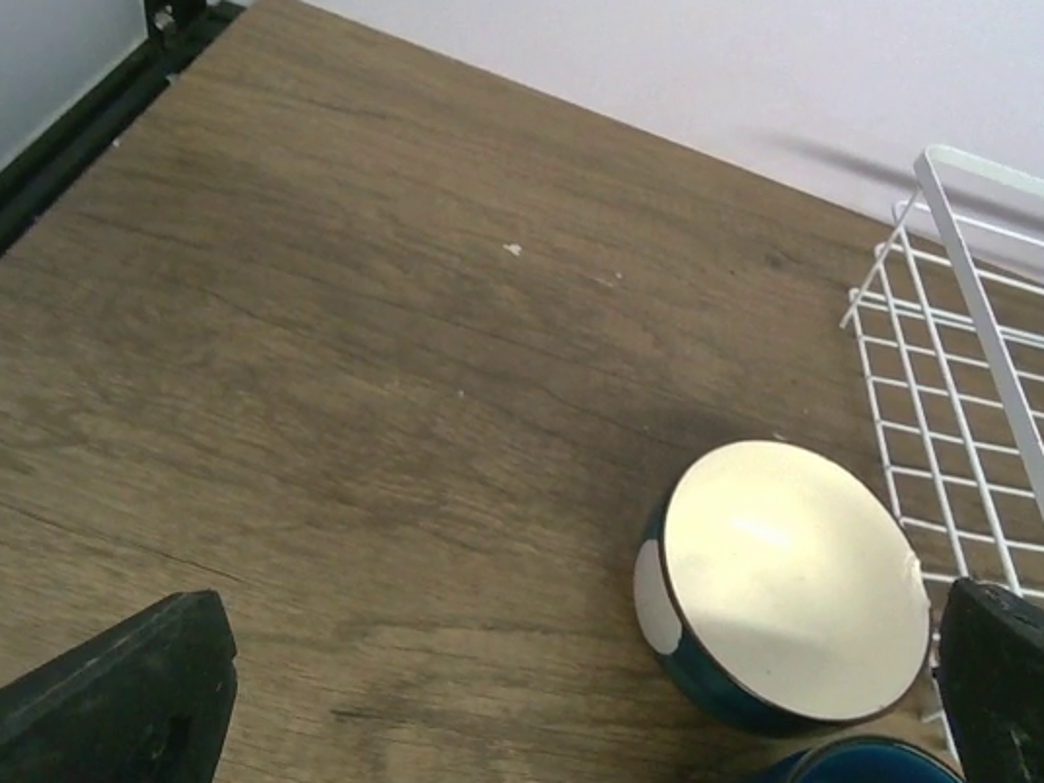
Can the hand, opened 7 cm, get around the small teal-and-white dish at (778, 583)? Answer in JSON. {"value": false}
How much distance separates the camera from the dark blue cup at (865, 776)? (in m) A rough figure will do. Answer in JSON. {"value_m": 0.24}
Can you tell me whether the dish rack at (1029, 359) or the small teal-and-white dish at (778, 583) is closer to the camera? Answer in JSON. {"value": "small teal-and-white dish"}
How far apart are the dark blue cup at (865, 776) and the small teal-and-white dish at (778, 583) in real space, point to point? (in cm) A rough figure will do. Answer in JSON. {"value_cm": 10}
